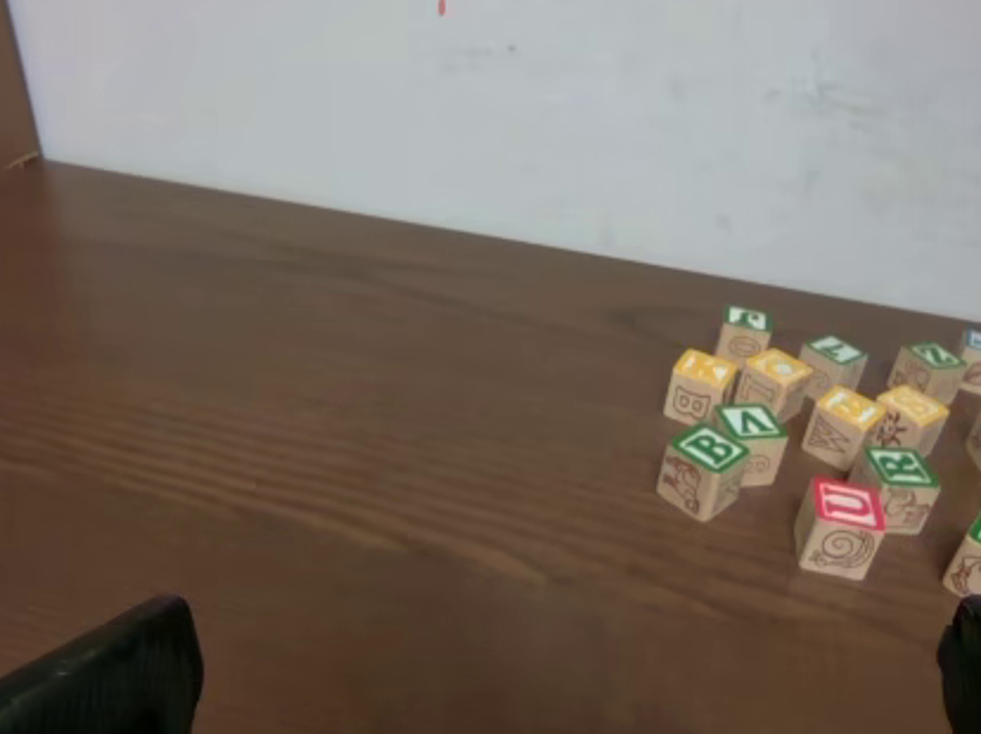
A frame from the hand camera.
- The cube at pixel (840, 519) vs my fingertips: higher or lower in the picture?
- higher
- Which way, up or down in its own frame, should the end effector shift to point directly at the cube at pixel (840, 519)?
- down
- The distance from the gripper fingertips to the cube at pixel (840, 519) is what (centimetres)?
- 26.6cm
